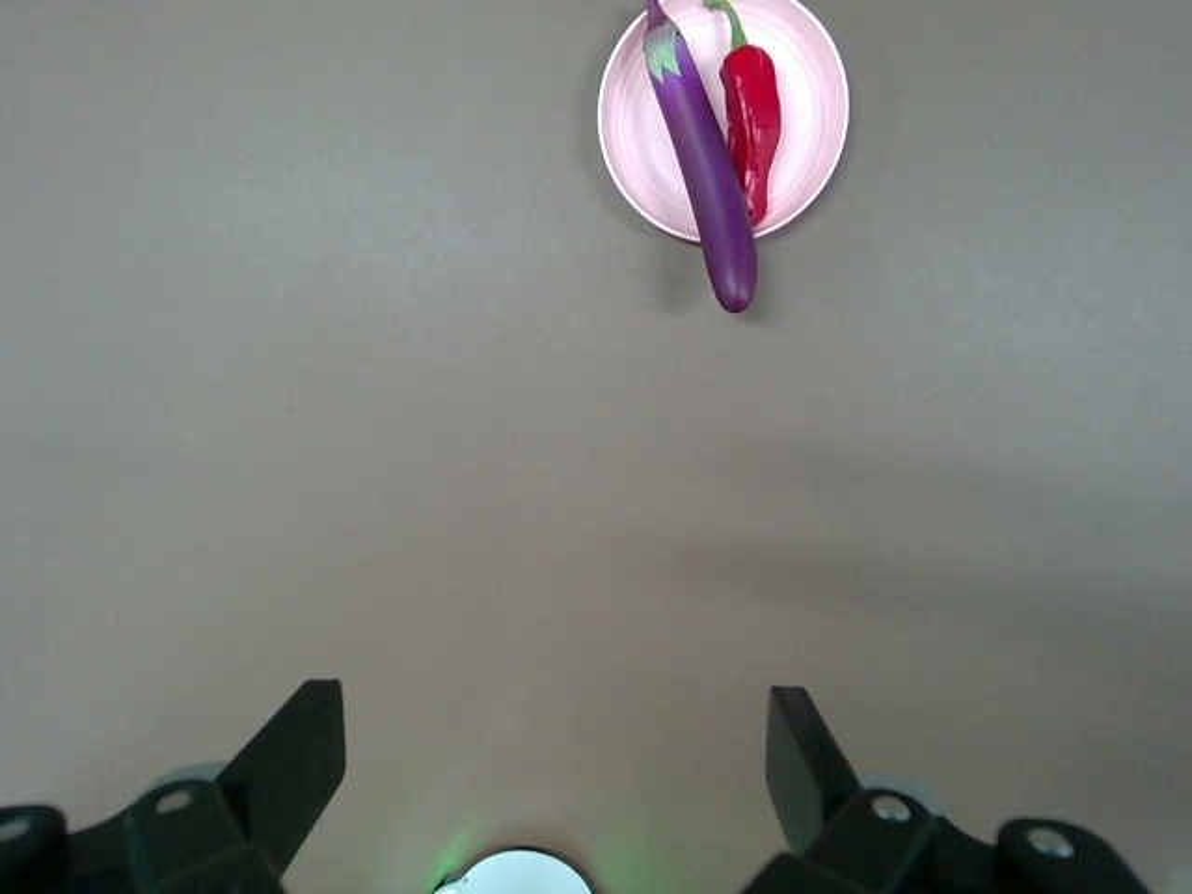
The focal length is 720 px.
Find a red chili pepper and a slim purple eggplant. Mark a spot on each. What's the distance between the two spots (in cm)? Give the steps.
Red chili pepper: pixel (747, 73), depth ≈ 55.3 cm
Slim purple eggplant: pixel (704, 162), depth ≈ 55.0 cm
Gap across the image ≈ 7.9 cm
Depth gap = 55.3 − 55.0 = 0.3 cm
Total distance = √(gap across the image² + depth gap²) = √(7.9² + 0.3²) = 7.9 cm
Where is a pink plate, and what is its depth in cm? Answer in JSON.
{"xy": [812, 84], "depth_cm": 57.5}
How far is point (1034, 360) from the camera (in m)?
0.618
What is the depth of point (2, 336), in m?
0.651
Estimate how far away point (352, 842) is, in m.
0.730
